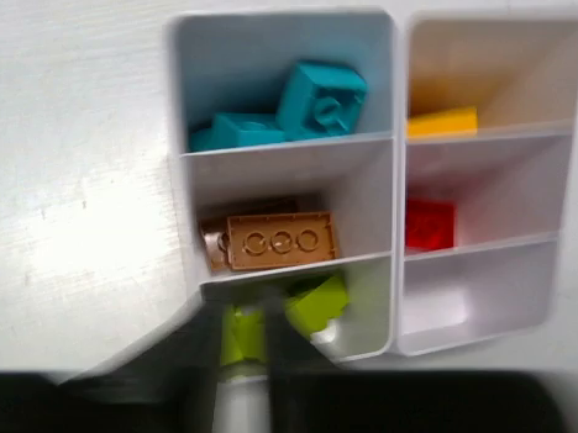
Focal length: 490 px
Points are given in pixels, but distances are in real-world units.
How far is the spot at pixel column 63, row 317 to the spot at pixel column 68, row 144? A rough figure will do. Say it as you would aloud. Eleven centimetres
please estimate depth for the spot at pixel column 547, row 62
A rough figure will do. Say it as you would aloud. Twenty-six centimetres
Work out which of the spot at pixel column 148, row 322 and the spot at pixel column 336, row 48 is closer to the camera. The spot at pixel column 336, row 48
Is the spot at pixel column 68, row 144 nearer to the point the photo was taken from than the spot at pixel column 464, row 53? No
